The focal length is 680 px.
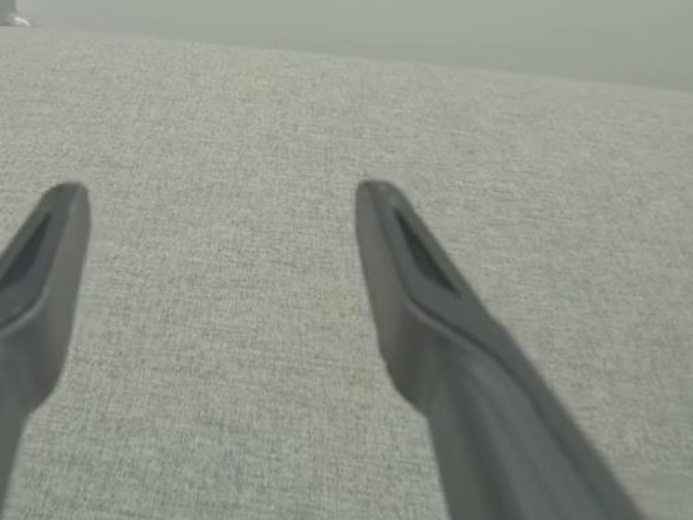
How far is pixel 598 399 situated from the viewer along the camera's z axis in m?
0.235

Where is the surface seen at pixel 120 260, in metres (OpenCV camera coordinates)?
(-0.083, 0.001, 0.240)

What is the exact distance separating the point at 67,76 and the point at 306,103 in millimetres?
132

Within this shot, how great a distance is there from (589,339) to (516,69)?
1.561 ft

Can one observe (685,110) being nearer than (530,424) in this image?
No

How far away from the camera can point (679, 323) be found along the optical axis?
0.264 m

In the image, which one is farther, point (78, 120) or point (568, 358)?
point (78, 120)

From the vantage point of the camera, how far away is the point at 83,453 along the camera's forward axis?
0.188 metres

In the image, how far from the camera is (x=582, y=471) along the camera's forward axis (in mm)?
70

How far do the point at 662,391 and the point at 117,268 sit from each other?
0.598ft

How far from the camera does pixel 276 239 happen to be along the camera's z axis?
26.1 cm

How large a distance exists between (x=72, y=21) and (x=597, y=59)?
20.18 inches

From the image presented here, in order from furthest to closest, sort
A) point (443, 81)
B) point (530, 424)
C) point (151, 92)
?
point (443, 81) → point (151, 92) → point (530, 424)

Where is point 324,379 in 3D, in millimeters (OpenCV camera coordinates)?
(-8, 37, 221)

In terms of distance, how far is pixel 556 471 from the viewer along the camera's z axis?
0.070 metres

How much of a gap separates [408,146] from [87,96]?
16.2cm

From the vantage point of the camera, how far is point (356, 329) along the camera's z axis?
236 millimetres

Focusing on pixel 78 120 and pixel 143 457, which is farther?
pixel 78 120

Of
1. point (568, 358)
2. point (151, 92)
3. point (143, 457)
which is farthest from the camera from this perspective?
point (151, 92)

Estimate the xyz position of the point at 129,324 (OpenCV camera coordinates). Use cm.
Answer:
(-7.2, 2.2, 22.1)

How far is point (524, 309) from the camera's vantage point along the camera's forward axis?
257 mm

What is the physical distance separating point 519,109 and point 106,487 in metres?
0.283

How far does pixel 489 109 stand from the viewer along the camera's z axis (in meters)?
0.367
